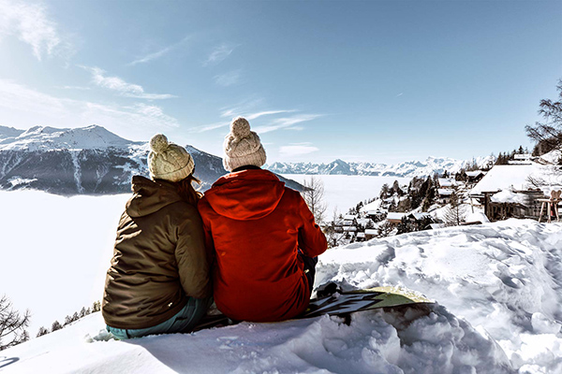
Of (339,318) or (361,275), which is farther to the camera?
(361,275)

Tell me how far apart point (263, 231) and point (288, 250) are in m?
0.27

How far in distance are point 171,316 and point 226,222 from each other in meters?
0.92

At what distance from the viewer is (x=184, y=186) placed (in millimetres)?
2164

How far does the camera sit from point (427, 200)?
55312mm

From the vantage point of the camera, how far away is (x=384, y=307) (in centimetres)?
217

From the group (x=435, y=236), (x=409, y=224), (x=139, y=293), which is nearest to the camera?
(x=139, y=293)

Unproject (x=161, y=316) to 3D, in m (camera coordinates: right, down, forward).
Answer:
(-0.93, 1.01, 1.94)

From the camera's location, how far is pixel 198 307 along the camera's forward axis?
2146mm

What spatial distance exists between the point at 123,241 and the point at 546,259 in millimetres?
6472

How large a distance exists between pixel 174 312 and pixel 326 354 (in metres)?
1.21

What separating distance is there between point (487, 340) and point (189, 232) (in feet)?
8.37

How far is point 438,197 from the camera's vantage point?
53.2 metres

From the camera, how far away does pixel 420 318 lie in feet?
7.16

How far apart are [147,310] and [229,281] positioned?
2.11 feet

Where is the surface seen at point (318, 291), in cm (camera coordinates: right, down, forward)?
(42, 115, 276)

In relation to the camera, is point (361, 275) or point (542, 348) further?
point (361, 275)

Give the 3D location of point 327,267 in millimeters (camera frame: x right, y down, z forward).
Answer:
(735, 1285, 3971)

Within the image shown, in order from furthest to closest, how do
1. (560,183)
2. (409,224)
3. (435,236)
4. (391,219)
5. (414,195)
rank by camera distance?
(414,195) → (391,219) → (409,224) → (560,183) → (435,236)

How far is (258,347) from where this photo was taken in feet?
5.43

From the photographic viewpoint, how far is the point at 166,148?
2160mm

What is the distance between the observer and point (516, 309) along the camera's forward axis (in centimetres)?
276

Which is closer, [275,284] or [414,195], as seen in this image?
[275,284]
